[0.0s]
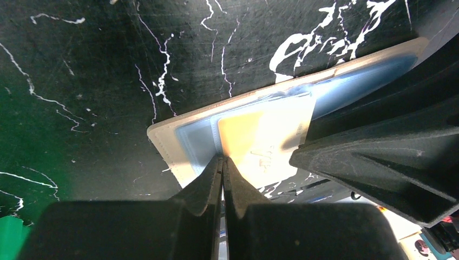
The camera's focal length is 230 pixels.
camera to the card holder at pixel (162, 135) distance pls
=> I'd estimate 12.0 cm.
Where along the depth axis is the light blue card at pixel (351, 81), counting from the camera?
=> I'd say 13.1 cm.
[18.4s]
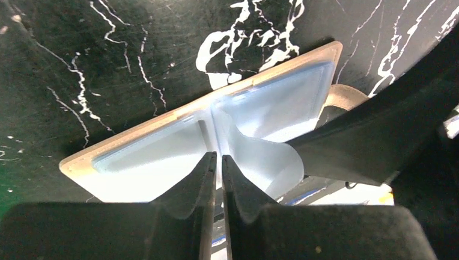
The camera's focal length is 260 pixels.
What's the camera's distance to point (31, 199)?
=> Somewhere near 13.0 cm.
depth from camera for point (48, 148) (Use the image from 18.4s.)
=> About 11.2 cm from the camera.
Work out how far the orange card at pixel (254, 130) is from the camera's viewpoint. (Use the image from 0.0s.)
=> 13.6 cm from the camera.
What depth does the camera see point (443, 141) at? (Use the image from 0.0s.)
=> About 11.1 cm.
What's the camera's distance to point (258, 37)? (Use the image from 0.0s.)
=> About 9.4 cm.
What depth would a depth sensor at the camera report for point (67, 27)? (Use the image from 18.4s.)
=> I'd estimate 8.0 cm.
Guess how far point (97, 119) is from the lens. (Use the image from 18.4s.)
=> About 11.3 cm.
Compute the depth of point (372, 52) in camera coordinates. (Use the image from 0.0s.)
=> Close to 12.6 cm.
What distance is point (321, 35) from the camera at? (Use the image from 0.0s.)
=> Looks like 10.4 cm.
